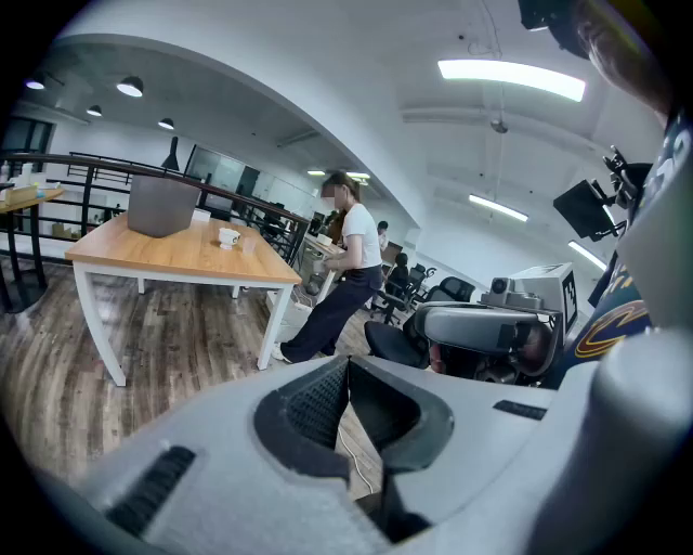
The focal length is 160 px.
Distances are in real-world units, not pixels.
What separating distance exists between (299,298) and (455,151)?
3.852m

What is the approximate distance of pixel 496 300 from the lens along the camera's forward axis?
0.142m

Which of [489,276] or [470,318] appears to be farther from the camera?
[489,276]

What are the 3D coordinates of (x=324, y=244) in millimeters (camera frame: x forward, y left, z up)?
(2409, 314, 479)

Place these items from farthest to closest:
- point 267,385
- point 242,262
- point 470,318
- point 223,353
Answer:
1. point 223,353
2. point 242,262
3. point 470,318
4. point 267,385

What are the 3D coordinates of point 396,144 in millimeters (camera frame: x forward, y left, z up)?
(2426, -938, 2398)

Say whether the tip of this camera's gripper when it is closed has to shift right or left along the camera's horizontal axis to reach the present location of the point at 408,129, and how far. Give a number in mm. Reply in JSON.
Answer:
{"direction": "right", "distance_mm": 1187}

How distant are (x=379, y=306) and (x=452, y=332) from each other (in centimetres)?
284.9

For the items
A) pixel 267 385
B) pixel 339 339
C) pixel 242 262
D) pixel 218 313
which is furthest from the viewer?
pixel 339 339

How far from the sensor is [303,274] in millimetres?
3125

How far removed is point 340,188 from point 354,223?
291 millimetres

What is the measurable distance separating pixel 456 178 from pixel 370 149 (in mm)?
2370

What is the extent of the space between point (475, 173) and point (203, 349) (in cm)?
482.9

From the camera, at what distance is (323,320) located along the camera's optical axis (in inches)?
45.55

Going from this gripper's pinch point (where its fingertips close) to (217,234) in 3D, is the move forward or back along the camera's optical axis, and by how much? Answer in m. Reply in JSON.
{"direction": "forward", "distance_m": 0.718}

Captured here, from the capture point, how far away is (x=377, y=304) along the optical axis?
2.917 m

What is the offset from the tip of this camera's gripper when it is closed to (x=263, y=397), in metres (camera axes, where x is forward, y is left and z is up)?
(-0.054, 0.043, 0.002)

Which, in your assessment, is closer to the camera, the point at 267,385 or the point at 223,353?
the point at 267,385

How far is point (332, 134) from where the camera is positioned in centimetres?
168.4

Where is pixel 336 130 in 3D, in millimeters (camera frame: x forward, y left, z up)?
(1661, 114, 1847)

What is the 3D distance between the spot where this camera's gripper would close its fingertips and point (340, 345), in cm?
174.3

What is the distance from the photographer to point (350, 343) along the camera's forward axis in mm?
1809

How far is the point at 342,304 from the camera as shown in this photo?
113.0 cm

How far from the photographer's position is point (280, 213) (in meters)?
1.864

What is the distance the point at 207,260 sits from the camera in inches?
21.42

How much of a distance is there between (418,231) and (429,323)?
4.987 metres

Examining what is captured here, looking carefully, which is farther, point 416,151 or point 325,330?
point 416,151
